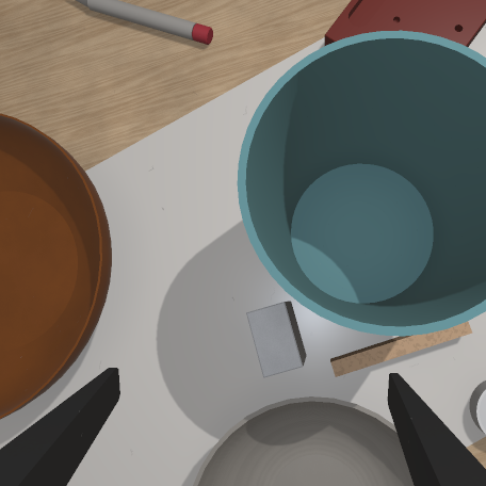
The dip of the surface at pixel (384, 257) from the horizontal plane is 0°.
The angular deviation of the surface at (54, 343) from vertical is 61°.
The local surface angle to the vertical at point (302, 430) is 54°.
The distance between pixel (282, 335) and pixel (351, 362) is 6.7 centimetres.
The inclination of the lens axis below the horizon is 78°.
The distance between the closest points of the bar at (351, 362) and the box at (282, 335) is 1.9 centimetres.
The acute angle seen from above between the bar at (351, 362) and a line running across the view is 17°.
